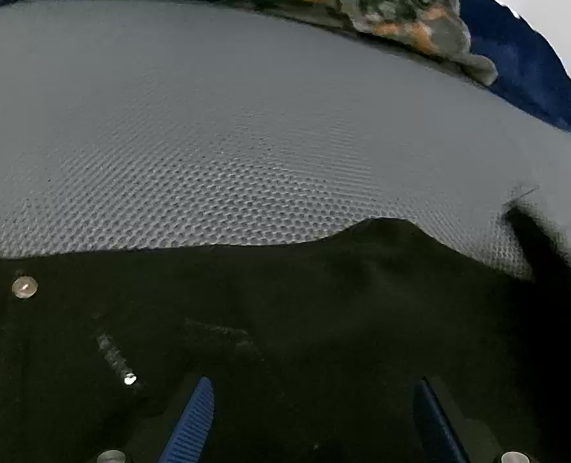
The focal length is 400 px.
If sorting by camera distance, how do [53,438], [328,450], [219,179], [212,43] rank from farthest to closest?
[212,43], [219,179], [328,450], [53,438]

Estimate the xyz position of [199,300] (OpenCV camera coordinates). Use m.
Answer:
(-0.038, 0.030, 0.174)

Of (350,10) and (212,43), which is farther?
(350,10)

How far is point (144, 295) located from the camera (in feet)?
0.543

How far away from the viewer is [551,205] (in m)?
0.363

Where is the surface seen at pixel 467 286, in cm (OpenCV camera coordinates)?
(11.3, 3.3, 23.0)

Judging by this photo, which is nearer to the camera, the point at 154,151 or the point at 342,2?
the point at 154,151

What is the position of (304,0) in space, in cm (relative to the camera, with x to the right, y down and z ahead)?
(1.9, -28.4, 43.1)

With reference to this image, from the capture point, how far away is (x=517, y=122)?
47.0 centimetres

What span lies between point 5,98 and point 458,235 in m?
0.378

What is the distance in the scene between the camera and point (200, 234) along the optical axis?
0.222m

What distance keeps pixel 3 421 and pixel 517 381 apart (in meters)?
0.256

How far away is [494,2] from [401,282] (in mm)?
485

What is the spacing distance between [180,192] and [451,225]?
197 mm

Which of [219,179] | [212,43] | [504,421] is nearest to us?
[504,421]

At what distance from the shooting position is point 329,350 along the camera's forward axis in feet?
0.585

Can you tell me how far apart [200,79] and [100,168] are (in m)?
0.130

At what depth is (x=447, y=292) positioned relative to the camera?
0.223m

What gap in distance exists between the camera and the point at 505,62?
0.464 m

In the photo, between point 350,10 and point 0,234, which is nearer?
point 0,234

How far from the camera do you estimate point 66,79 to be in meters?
0.284

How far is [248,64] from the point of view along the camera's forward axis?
0.354 m

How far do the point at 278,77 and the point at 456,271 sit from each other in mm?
234
